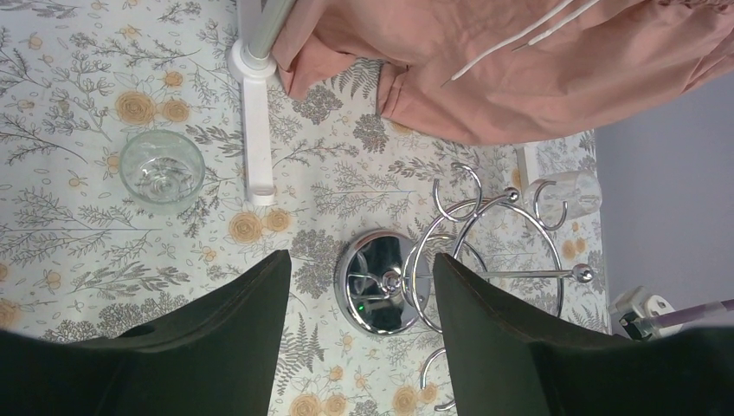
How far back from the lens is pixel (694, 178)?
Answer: 71.5 cm
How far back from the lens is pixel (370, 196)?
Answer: 54.3 cm
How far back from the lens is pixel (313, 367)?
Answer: 47.3 cm
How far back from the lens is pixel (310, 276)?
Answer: 48.7 cm
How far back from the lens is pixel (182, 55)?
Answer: 45.1 cm
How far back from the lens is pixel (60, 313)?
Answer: 36.5 cm
